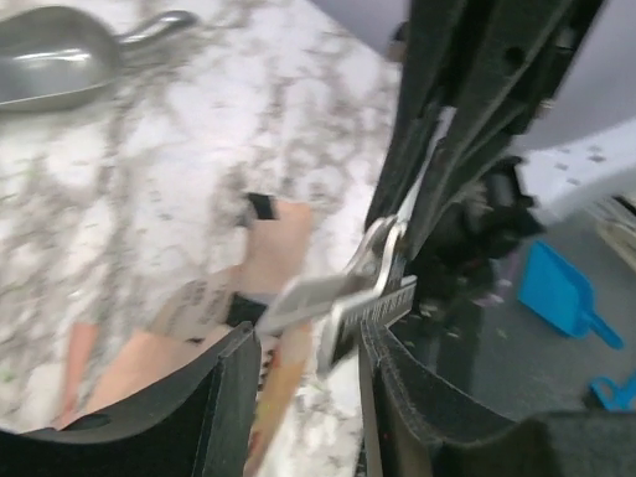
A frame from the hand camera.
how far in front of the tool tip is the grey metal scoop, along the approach In the pointing direction, the distance still to close between the jaws and the grey metal scoop is 13 in.
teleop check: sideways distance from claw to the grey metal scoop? The side-to-side move that centers the gripper on the grey metal scoop is 9 in to the left.
